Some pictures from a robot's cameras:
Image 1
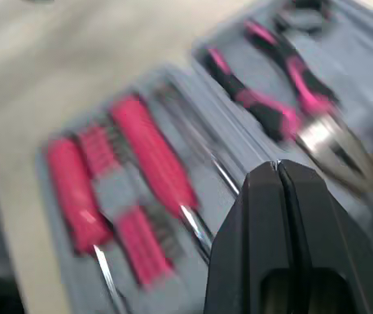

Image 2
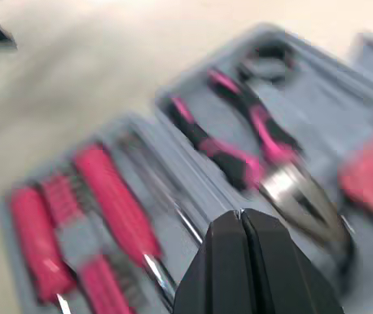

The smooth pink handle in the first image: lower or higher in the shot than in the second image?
higher
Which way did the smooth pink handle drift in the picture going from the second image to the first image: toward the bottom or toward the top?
toward the top
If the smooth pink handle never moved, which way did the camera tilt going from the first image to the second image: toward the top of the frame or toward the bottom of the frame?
toward the top of the frame
